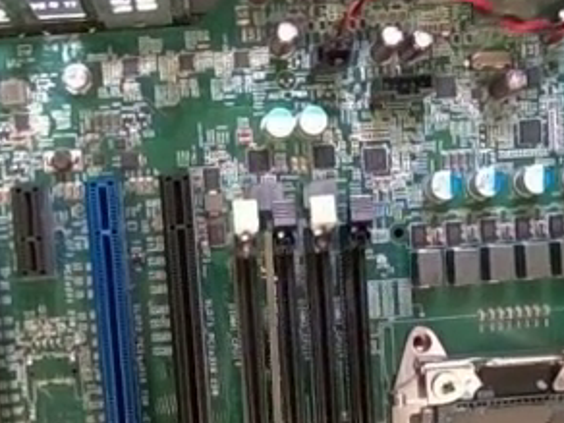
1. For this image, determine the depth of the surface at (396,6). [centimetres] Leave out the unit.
23.0
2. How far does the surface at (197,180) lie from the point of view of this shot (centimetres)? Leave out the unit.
22.1
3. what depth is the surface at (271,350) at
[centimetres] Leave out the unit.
21.6
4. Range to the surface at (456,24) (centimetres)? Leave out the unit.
23.3
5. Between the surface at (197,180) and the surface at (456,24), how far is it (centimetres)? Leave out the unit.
8.7
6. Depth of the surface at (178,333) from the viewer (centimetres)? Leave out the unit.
21.1
